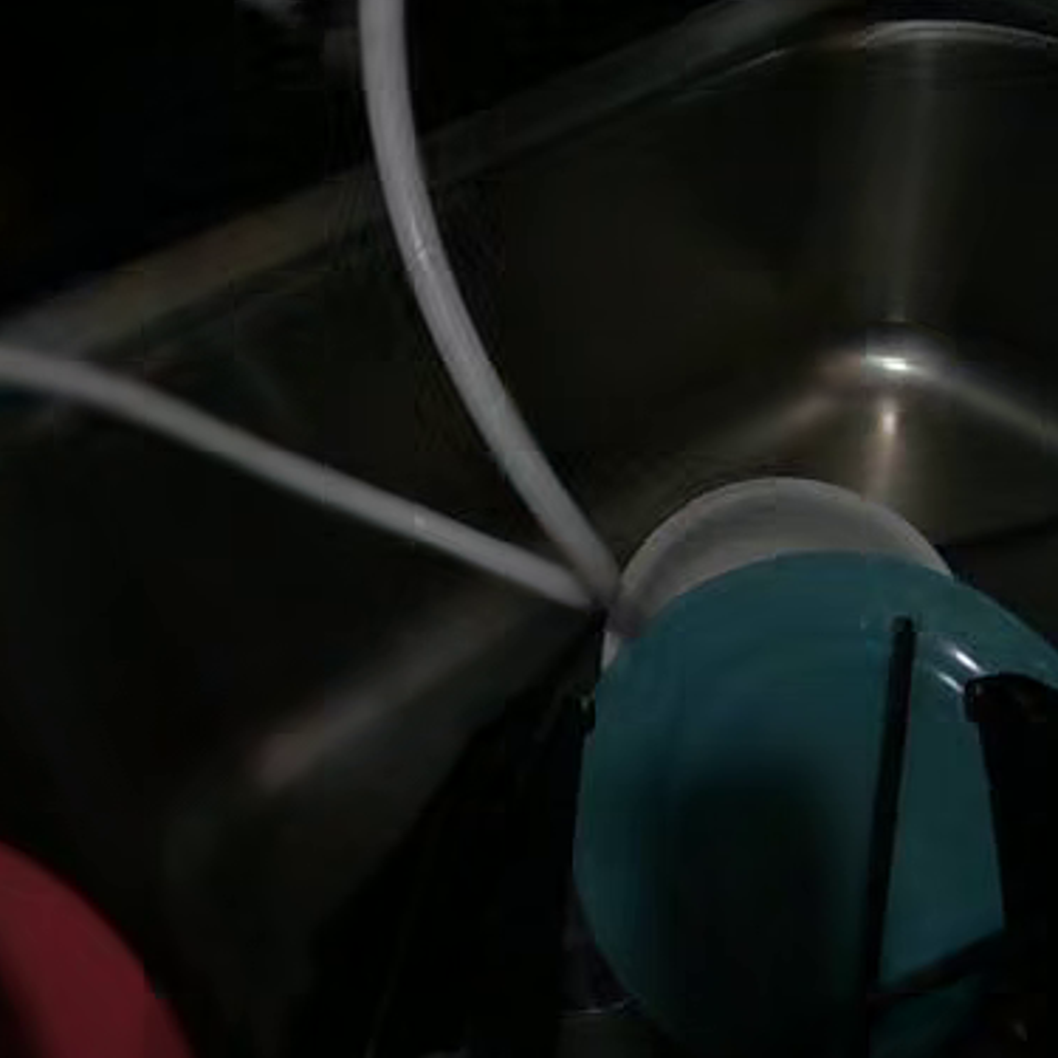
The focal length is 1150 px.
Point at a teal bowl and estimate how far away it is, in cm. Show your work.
Location: (782, 828)
Edge pixels: (626, 988), (988, 601)
Apparent size = √((988 − 626)² + (988 − 601)²) = 530 px
Real size ≈ 19.2 cm
Distance = focal length × real size ÷ apparent size = 1150 × 19.2 ÷ 530 = 41.7 cm
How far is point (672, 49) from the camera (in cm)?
45.2
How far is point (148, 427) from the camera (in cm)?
36.0
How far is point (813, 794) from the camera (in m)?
0.400
